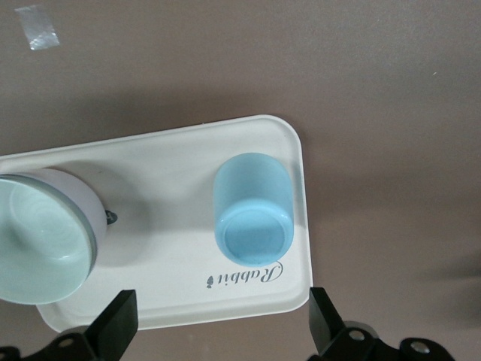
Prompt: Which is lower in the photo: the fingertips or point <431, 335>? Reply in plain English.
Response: In the photo, point <431, 335> appears lower than the fingertips.

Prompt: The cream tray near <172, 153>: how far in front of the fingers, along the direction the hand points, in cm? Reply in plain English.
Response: In the gripper's forward direction, the gap from the tips to the cream tray near <172, 153> measures 11.4 cm.

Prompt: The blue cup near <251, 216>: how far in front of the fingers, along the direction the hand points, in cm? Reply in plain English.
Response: In the gripper's forward direction, the gap from the tips to the blue cup near <251, 216> measures 3.4 cm.

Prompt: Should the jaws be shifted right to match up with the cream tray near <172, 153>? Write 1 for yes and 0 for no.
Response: 0

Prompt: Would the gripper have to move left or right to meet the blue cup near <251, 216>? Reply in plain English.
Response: Relative to my fingers, the blue cup near <251, 216> is on my right.

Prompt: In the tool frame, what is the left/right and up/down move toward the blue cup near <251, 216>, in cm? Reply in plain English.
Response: To center the blue cup near <251, 216> on the tool axis, the gripper moves 1.6 cm right and 3.7 cm up.

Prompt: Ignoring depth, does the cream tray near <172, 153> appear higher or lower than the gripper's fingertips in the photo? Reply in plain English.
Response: The cream tray near <172, 153> is higher in the photo.

